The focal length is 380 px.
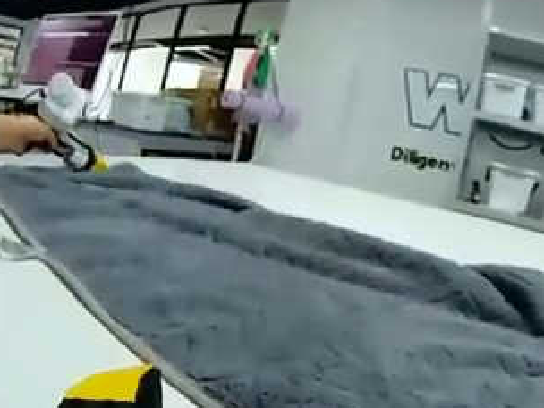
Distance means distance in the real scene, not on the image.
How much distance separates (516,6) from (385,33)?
1.106m

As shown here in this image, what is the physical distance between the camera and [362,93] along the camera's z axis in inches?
112.89

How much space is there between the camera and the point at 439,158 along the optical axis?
2.615m

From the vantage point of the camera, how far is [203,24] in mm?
4481

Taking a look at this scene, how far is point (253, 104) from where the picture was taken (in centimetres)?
260.9

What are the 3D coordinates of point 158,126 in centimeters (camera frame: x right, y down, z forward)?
(-82.4, -53.9, 257.6)

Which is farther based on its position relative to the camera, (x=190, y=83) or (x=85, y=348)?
(x=190, y=83)

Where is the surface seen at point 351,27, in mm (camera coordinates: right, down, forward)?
(589, -1442, 2806)

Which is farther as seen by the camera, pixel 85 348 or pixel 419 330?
pixel 419 330

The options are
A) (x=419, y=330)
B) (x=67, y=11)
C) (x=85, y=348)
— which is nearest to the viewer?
(x=85, y=348)

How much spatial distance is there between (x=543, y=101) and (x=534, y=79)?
2.173ft

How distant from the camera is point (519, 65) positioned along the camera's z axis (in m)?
2.209

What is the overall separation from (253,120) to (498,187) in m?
1.810

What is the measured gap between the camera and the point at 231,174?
3.177ft

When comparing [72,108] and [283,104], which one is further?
[283,104]

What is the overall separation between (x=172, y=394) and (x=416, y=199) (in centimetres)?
281.4

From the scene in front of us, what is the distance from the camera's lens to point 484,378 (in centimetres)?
16.7

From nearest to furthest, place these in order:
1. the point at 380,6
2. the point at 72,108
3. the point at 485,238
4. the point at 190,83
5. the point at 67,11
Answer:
the point at 72,108 → the point at 485,238 → the point at 67,11 → the point at 380,6 → the point at 190,83

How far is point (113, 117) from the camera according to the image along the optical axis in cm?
269.1

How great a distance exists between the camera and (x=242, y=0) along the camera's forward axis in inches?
163.25

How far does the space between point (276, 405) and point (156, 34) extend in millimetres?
5672

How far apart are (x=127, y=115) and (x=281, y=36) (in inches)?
57.40

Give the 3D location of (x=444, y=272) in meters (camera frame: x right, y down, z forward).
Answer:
(0.136, 0.056, 0.276)
